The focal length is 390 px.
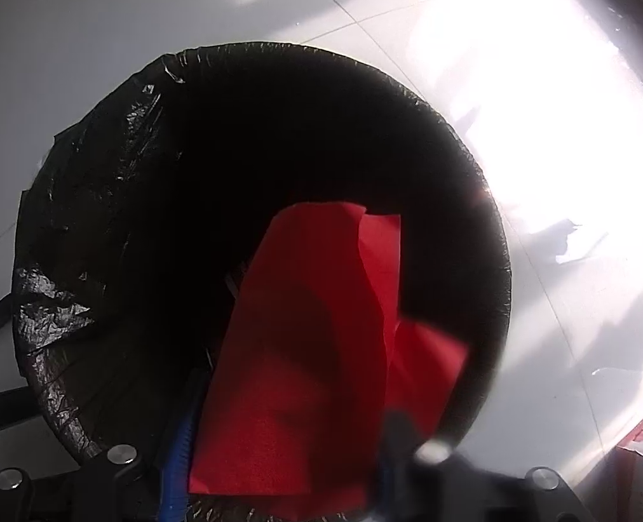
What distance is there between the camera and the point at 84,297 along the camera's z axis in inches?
7.66

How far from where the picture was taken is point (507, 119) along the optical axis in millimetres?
531

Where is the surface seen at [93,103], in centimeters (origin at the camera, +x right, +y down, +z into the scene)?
(-34.0, -25.0, 48.7)

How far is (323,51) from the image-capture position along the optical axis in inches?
7.97

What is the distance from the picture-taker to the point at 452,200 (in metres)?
0.215

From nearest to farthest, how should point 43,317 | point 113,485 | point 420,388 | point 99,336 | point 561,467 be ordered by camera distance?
point 113,485
point 420,388
point 43,317
point 99,336
point 561,467

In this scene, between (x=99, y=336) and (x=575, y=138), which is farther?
(x=575, y=138)

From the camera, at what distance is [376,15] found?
1.783 feet

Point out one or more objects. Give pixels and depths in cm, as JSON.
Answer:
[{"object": "crumpled red paper sheet", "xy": [298, 372], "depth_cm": 9.5}, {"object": "black-lined round trash bin", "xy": [78, 244], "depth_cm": 18.7}]

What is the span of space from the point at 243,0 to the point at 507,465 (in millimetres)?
819

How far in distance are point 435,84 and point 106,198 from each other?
504mm

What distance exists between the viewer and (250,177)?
10.95 inches

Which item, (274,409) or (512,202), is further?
(512,202)

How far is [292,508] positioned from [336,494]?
0.055 feet

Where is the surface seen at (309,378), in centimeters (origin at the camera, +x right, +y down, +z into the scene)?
(-0.3, 2.9, 9.4)

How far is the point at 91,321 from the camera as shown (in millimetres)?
199

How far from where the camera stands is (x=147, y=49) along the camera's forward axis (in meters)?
0.507
